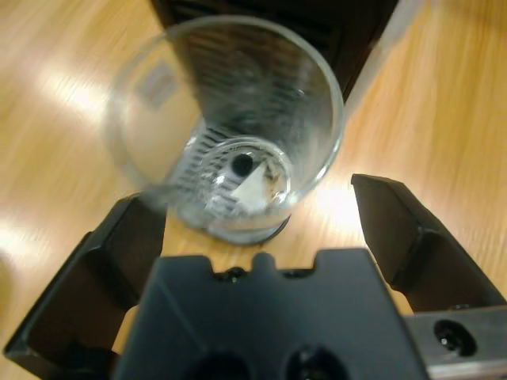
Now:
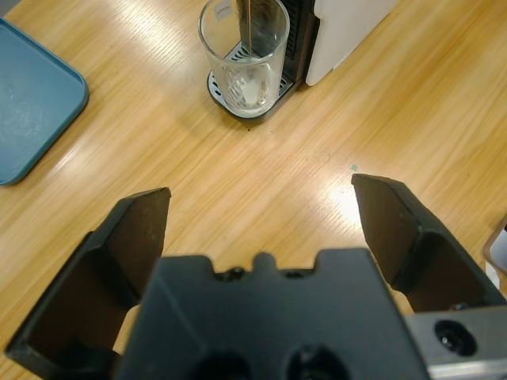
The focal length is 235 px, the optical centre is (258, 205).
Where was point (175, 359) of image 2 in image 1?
on the gripper
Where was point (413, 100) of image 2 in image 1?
[475, 120]
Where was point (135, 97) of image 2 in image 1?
[59, 252]
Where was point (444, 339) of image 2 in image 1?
on the gripper
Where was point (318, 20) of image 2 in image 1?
[369, 52]
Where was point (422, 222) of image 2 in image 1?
on the gripper
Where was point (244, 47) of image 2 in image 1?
[211, 126]
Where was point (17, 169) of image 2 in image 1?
out of view
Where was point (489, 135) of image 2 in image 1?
out of view
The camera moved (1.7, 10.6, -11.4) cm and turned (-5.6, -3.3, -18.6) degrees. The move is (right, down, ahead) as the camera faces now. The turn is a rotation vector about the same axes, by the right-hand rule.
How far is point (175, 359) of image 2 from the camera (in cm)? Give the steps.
In image 1: it moves with the camera, so can't triangulate
Estimated depth ≈ 4.0 cm
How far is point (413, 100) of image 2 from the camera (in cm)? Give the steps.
In image 1: (475, 120)
Lens distortion: small
Without the rotation = (475, 120) rotated by (5.6, 3.3, 18.6) degrees = (529, 171)
Disparity in x = 529 - 413 = 116 px
Pixels from centre = 529 - 258 = 271 px
Depth = (focal length × move right - pixels from centre × move ahead) / disparity = (235 × 1.7 - 271 × (-11.4)) / 116 = (399.5 - (-3089.4)) / 116 = 3488.9 / 116 = 30.1 cm
